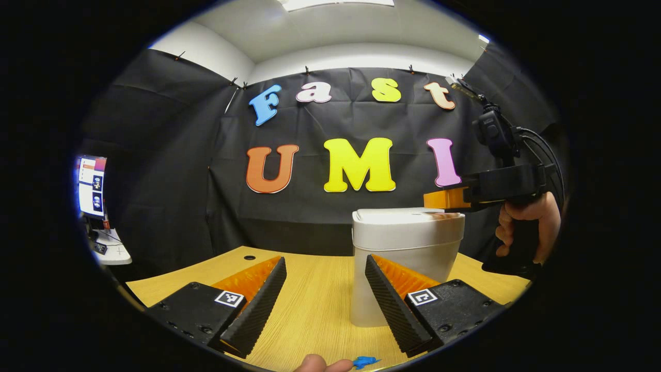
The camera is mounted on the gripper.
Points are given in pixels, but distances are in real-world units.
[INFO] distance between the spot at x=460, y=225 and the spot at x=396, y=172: 56.3 centimetres.
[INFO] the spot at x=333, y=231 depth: 70.5 centimetres.
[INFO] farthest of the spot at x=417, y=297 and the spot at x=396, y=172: The spot at x=396, y=172.
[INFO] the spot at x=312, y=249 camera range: 71.4 centimetres.
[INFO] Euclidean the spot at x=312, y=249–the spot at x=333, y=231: 14.3 centimetres.
